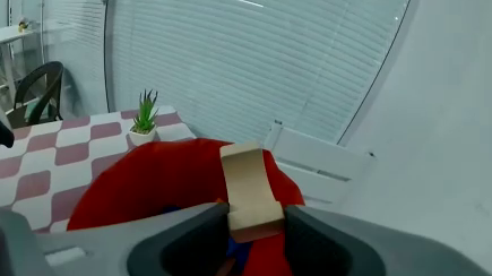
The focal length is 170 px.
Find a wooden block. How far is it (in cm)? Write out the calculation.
Position in the image: (249, 192)
Edges: (246, 143), (258, 238)
Size in pixels = sqrt((258 - 246)**2 + (238 - 143)**2) = 96 px
Physical size ~ 6.1 cm
Distance = focal length * physical size / size in pixels = 170 * 6.1 / 96 = 10.8 cm
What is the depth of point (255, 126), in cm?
62.2
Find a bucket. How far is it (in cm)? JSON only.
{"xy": [144, 175], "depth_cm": 14.1}
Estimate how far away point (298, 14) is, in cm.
43.7
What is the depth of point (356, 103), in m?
0.491
